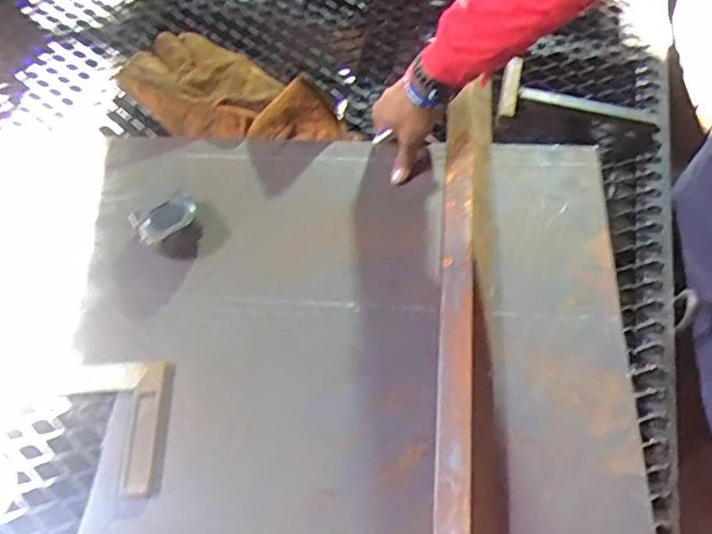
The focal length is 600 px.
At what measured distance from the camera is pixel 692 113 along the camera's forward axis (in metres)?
0.940

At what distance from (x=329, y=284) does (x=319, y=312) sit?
37 mm

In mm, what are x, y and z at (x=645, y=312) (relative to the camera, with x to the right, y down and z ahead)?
(313, 49, 648)

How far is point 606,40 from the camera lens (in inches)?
33.74

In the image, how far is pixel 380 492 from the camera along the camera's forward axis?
0.552m

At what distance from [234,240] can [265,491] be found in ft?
0.939

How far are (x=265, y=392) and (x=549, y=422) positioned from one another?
0.282m

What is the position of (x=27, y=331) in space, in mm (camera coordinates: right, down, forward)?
(-583, 115, 1063)

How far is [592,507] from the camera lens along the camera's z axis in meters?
0.534

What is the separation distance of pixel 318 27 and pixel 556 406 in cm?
63.7

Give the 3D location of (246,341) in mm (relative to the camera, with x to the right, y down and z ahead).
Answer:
(-117, 80, 638)

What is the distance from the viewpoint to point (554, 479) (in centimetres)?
54.8

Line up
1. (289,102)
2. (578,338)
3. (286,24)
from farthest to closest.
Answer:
(286,24)
(289,102)
(578,338)

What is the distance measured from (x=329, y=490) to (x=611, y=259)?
390 mm

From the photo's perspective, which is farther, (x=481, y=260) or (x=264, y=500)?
(x=481, y=260)

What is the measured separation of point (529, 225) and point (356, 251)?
0.649 ft

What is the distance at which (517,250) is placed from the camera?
0.664 m

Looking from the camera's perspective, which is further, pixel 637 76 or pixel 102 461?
pixel 637 76

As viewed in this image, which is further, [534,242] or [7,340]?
[7,340]

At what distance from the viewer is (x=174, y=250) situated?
2.222ft

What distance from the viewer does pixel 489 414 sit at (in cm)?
56.1

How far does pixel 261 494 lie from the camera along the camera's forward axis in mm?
557

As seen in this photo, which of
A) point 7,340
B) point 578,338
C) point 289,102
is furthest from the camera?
point 7,340
